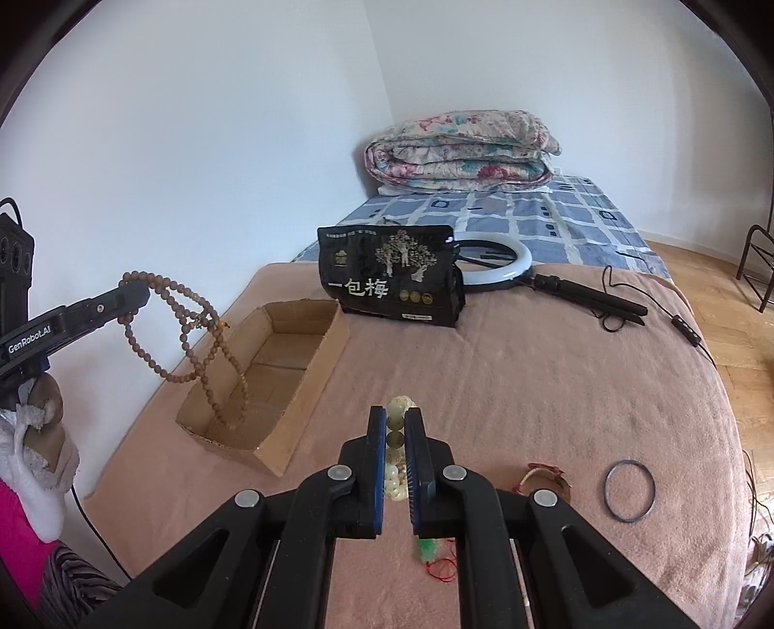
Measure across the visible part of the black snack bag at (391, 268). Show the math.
Real span ≈ 14.3 cm
Edge pixels: (391, 225), (391, 318)
Apparent span = 318 - 225 = 93 px
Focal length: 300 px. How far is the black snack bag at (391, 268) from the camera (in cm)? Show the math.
Depth = focal length * real span / apparent span = 300 * 14.3 / 93 = 46.1 cm
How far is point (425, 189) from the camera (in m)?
1.051
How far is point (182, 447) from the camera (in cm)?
34.7
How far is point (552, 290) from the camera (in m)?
0.439
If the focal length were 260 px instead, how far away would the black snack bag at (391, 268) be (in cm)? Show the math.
Depth = focal length * real span / apparent span = 260 * 14.3 / 93 = 40.0 cm
